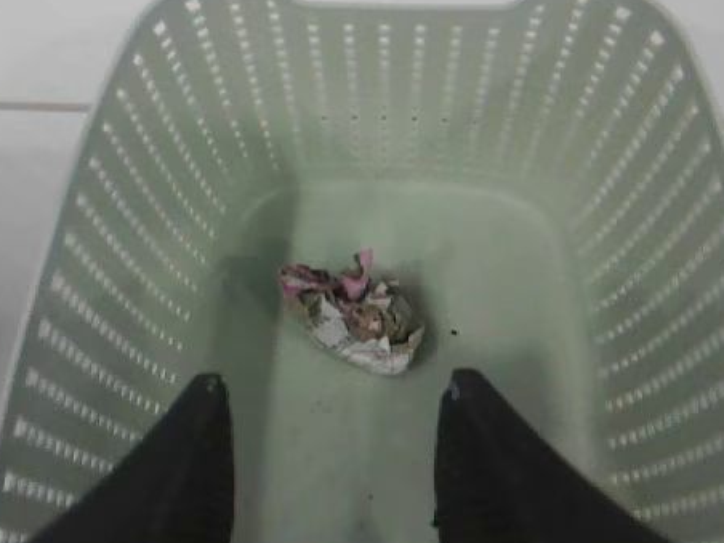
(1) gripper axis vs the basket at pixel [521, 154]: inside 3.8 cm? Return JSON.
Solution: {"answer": false}
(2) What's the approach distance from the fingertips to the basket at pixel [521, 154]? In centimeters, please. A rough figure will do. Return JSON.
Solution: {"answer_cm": 15}
